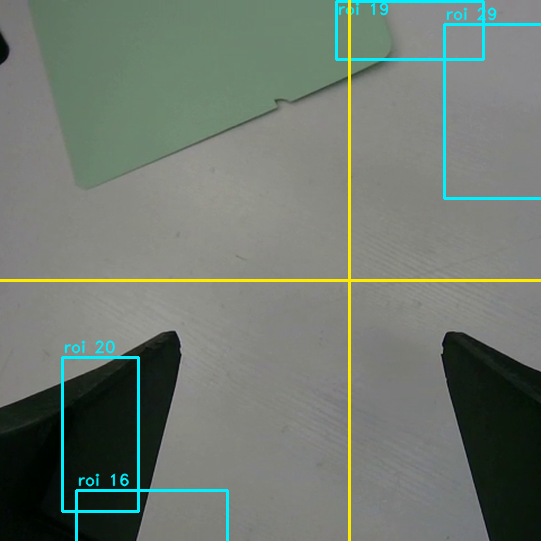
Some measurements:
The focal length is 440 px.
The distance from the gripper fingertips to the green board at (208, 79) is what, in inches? 12.8 inches
